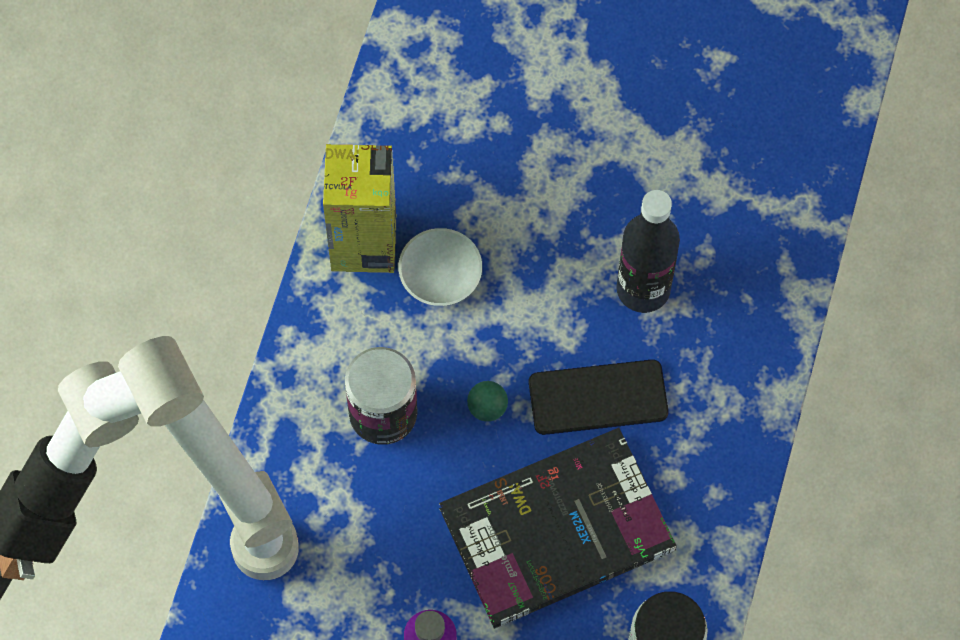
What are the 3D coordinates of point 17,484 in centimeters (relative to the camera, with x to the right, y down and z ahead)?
(-42.6, 15.1, 252.9)

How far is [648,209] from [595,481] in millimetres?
311

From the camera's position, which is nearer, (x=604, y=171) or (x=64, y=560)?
(x=604, y=171)

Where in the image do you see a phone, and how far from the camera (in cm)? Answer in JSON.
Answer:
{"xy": [598, 397], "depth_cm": 297.1}

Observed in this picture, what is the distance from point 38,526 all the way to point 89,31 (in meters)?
1.747

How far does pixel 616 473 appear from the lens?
9.604 ft

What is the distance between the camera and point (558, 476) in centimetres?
292.6

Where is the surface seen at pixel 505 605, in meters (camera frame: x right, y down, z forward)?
(0.027, 0.299, 2.874)

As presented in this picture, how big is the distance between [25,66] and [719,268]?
1480mm

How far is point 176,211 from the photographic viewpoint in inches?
159.07

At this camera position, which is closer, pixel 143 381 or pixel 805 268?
pixel 143 381

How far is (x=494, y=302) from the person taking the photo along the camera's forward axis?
3.019 meters

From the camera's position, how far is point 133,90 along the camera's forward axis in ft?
13.489

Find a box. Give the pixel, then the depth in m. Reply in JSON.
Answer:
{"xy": [360, 208], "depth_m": 2.867}

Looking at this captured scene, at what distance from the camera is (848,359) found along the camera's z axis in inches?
155.91

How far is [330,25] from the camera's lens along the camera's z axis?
4152 mm

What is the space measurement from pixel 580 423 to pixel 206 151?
4.201ft

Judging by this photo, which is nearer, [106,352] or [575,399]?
[575,399]

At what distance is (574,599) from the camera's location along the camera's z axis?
2.897m
